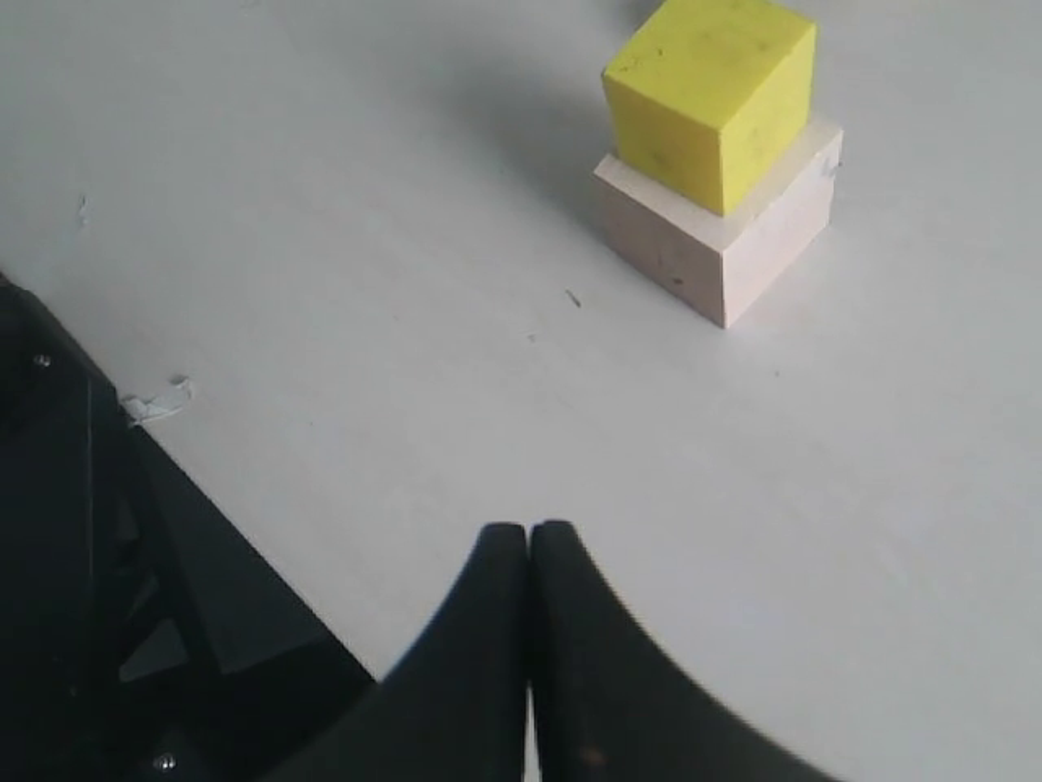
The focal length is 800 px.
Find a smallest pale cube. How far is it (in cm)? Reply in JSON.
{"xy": [718, 261], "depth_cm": 35.5}
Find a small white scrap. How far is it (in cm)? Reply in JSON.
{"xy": [165, 406], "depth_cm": 49.0}
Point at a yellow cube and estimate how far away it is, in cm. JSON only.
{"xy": [707, 90], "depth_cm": 31.0}
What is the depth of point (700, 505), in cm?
38.6
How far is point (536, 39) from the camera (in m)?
0.532
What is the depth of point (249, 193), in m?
0.541
